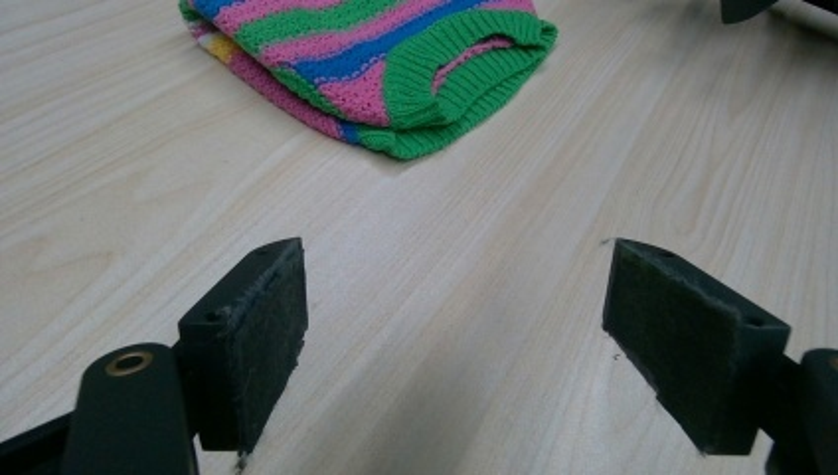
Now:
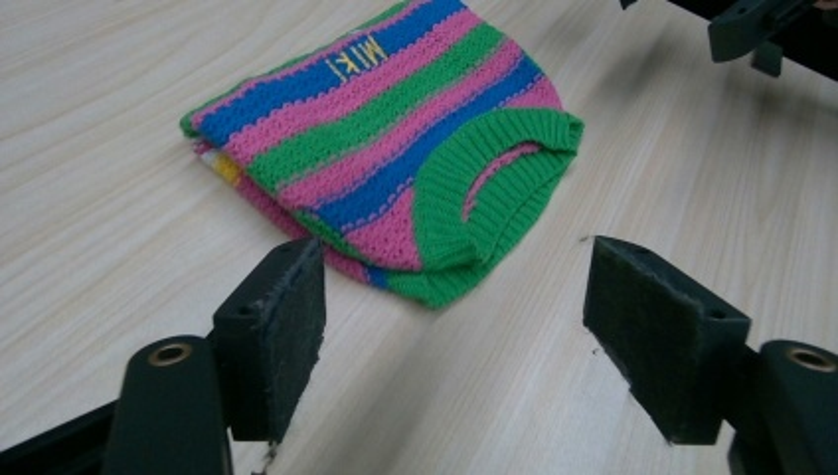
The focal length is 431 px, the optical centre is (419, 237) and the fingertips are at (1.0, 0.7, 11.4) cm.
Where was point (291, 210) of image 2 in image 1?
[271, 67]
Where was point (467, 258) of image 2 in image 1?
[431, 115]
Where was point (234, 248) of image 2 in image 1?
[224, 110]
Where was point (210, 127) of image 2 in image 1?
[203, 2]
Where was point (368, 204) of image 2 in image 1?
[342, 69]
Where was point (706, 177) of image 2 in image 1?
[679, 80]
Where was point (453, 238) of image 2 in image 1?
[419, 99]
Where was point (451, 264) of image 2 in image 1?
[417, 121]
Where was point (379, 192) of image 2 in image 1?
[354, 61]
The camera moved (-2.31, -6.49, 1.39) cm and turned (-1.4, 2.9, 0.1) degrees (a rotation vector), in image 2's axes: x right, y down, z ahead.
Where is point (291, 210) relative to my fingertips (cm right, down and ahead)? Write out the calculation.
Match in image 1: (271, 67)
Lens distortion: small
Corrected for the turn = (271, 67) rotated by (1.4, -2.9, -0.1) degrees = (244, 52)
Disparity in y = 52 - 210 = -158 px
Pixels from centre = 52 - 237 = -185 px
Depth = (focal length * move down - pixels from centre * move ahead) / disparity = (431 * (-6.49) - (-185) * 1.39) / (-158) = (-2797.19 - (-257.15)) / (-158) = -2540.04 / (-158) = 16.1 cm
Right of the camera = (x - centre x) * depth / focal length = (291 - 419) * 16.1 / 431 = -4.8 cm
Down from the camera = (y - centre y) * depth / focal length = (210 - 237) * 16.1 / 431 = -1.0 cm
Offset = (right, down, depth) - fingertips = (-4.8, -1.0, 16.1) - (1.0, 0.7, 11.4) = (-5.8, -1.7, 4.7) cm
Between the fingers? no
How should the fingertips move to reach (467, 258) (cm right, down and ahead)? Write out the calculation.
Match in image 1: (431, 115)
Lens distortion: small
Corrected for the turn = (431, 115) rotated by (1.4, -2.9, -0.1) degrees = (409, 104)
Disparity in y = 104 - 258 = -154 px
Pixels from centre = 104 - 237 = -133 px
Depth = (focal length * move down - pixels from centre * move ahead) / disparity = (431 * (-6.49) - (-133) * 1.39) / (-154) = (-2797.19 - (-184.87)) / (-154) = -2612.32 / (-154) = 17.0 cm
Right of the camera = (x - centre x) * depth / focal length = (467 - 419) * 17.0 / 431 = 1.9 cm
Down from the camera = (y - centre y) * depth / focal length = (258 - 237) * 17.0 / 431 = 0.8 cm
Offset = (right, down, depth) - fingertips = (1.9, 0.8, 17.0) - (1.0, 0.7, 11.4) = (0.9, 0.1, 5.6) cm
Between the fingers? no
